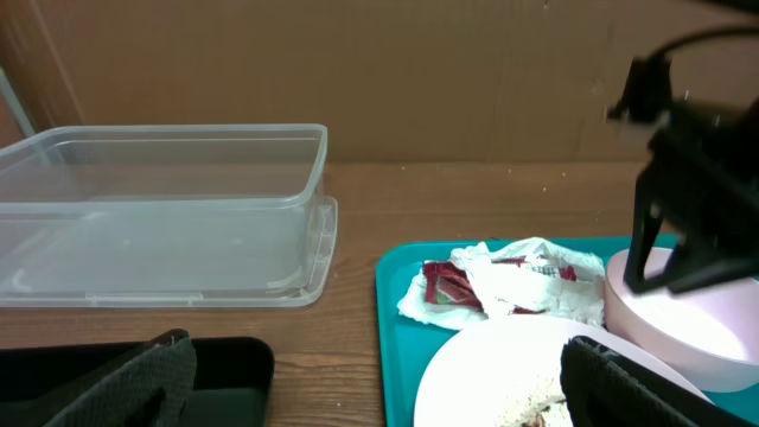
Q: The teal tray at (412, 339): still ahead of the fingertips after they advance 7.9 cm in the direction they face?
A: yes
Q: How far past the fingertips, in the pointing direction, is the bowl at (694, 326)? (in cm)
A: 16.7
Q: If you want to line up with the bowl at (694, 326), is it a left or a right move?
A: right
Q: is the teal tray left of the jaws
A: no
